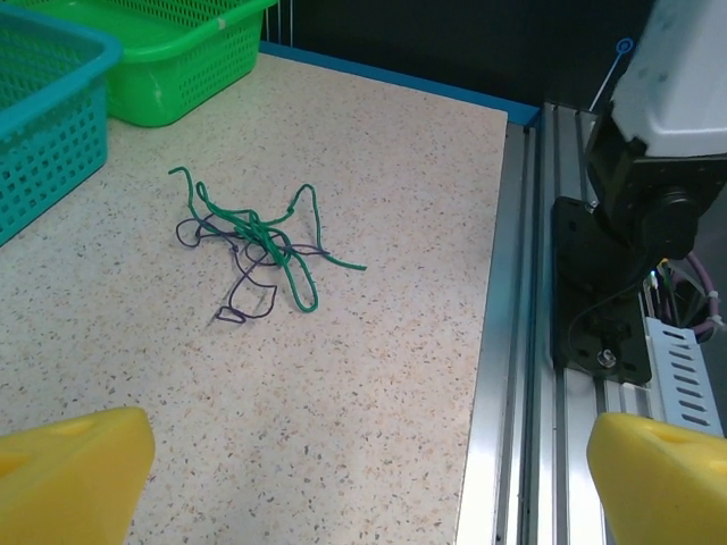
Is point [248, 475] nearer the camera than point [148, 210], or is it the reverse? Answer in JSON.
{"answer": "point [248, 475]"}

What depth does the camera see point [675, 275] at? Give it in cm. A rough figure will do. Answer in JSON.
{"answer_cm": 41}

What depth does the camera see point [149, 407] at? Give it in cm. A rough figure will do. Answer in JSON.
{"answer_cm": 28}

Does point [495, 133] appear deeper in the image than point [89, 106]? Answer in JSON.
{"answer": true}

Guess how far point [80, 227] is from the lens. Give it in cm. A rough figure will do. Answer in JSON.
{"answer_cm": 37}

